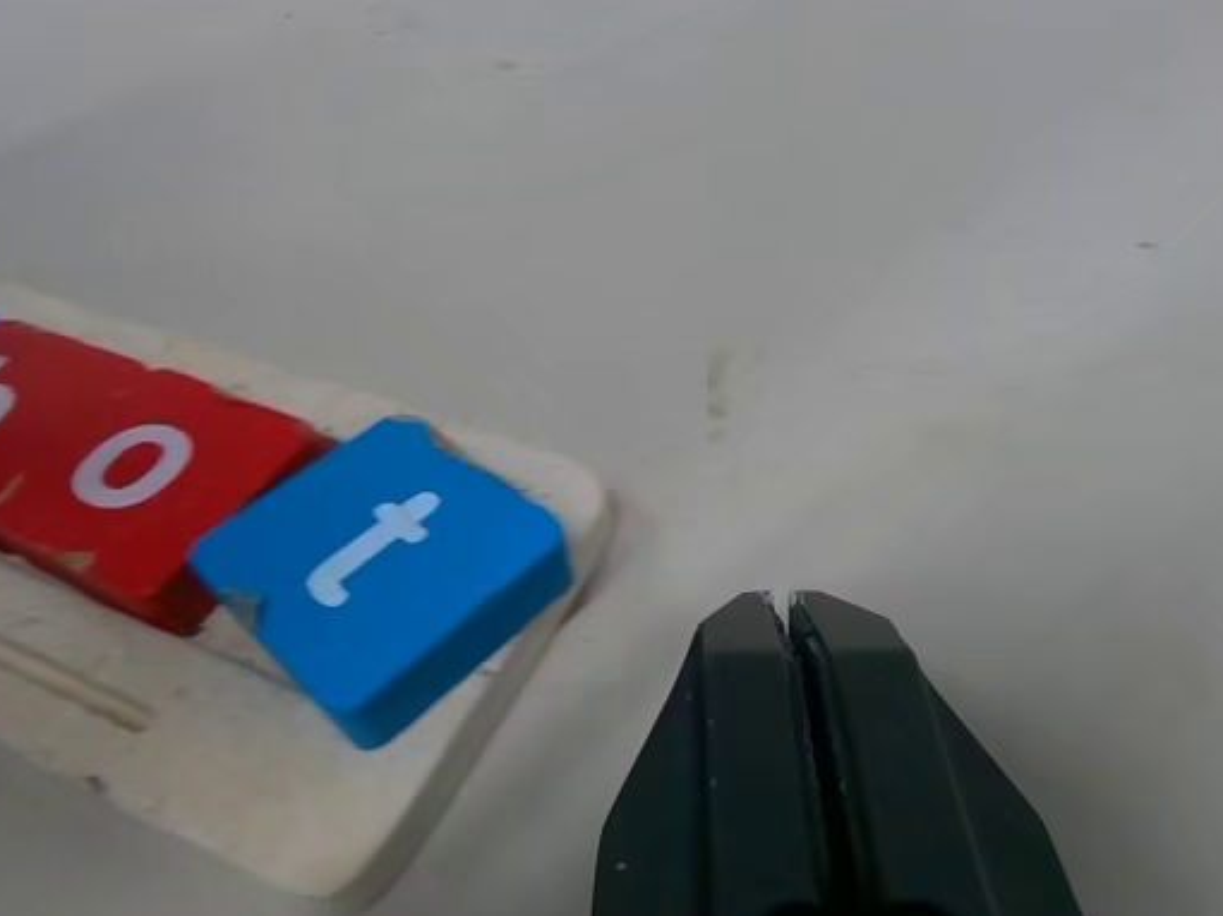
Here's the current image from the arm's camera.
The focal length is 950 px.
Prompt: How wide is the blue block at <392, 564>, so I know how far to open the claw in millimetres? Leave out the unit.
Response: 30

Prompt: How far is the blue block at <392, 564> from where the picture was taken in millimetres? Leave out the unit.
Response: 102

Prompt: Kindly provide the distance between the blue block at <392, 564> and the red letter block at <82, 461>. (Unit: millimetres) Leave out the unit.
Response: 48

